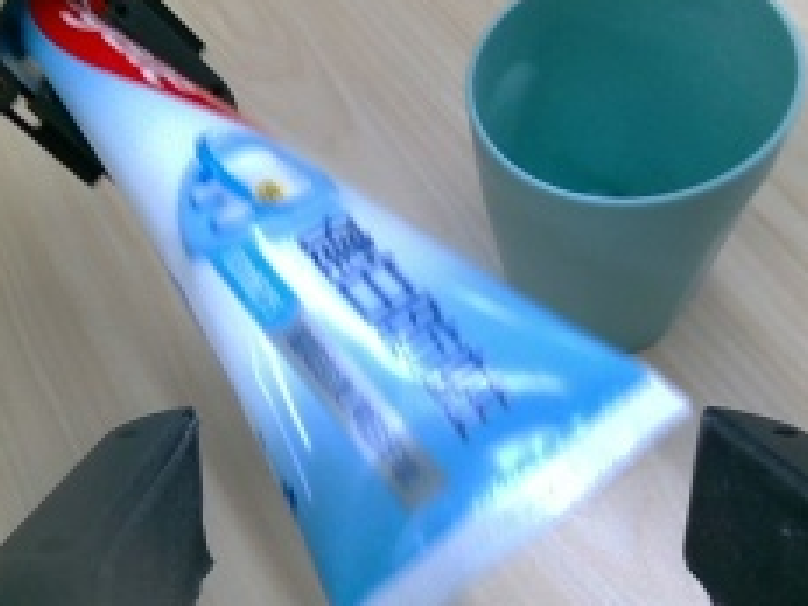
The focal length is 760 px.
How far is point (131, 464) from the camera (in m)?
0.08
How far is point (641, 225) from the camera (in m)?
0.20
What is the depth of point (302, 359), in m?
0.12
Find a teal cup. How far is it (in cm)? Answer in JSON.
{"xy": [634, 85], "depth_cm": 25.3}
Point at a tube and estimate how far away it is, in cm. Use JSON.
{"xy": [445, 411], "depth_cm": 10.6}
